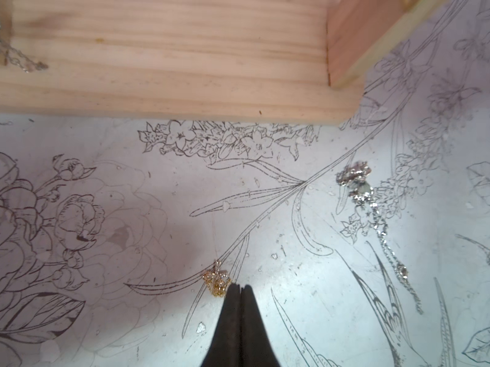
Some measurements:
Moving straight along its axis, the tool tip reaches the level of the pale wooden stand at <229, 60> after 90 millimetres.
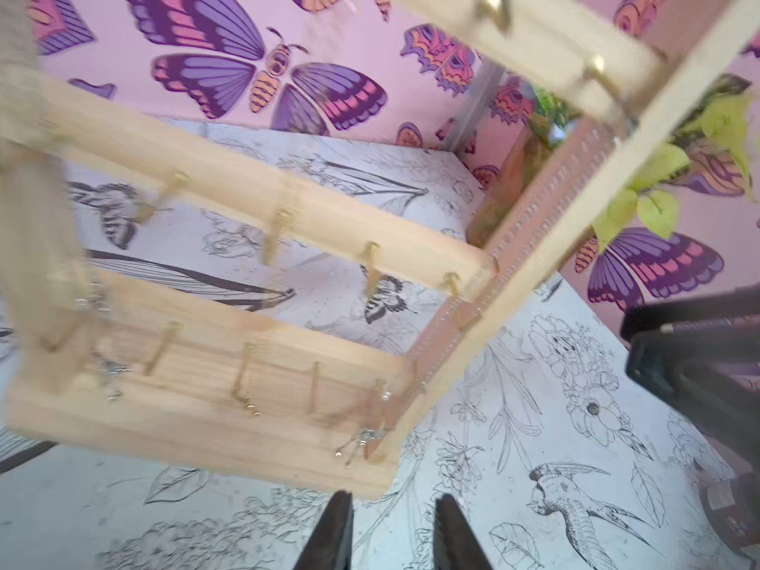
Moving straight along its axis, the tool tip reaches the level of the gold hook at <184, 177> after 82 millimetres.
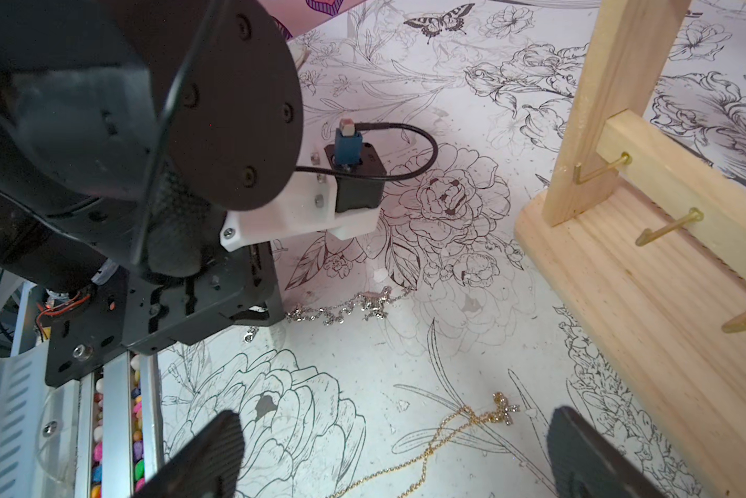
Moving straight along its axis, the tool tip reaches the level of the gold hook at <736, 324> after 57 millimetres.
